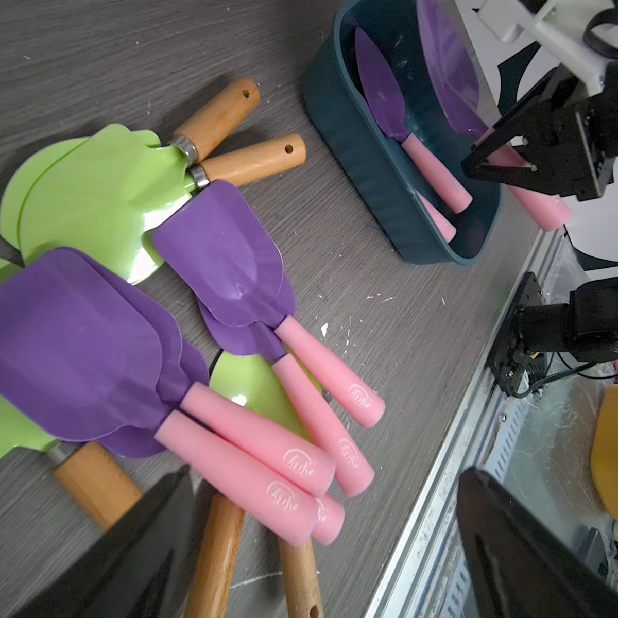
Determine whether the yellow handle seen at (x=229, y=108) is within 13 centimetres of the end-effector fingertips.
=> no
